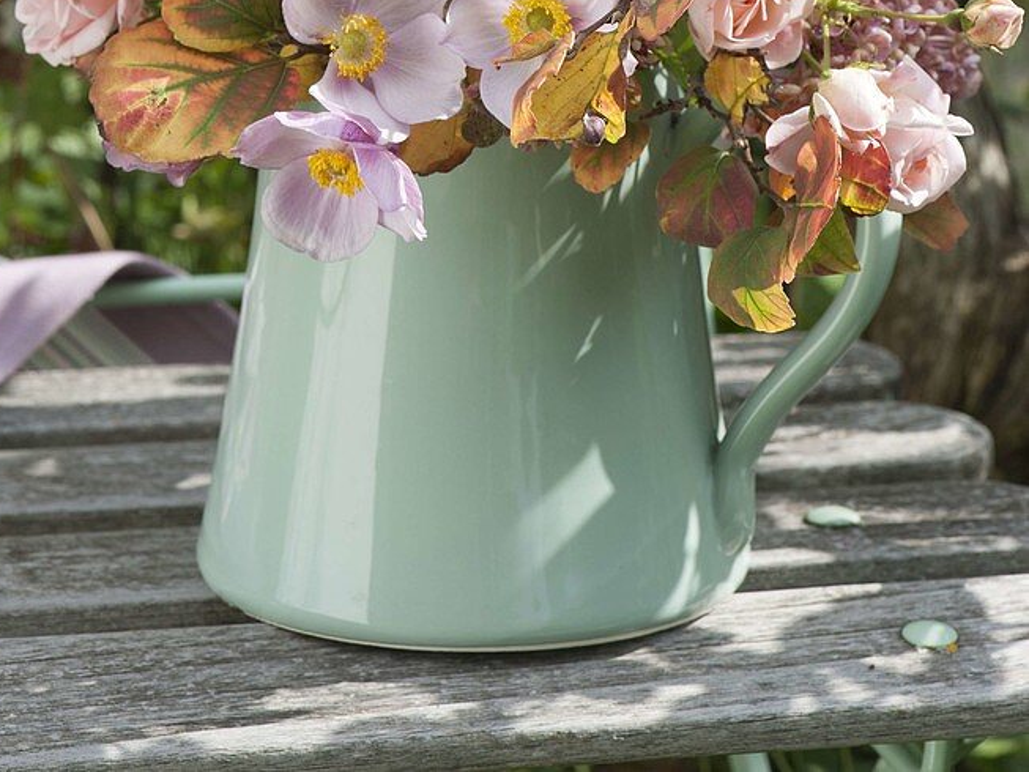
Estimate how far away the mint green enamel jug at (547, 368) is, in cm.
159.4
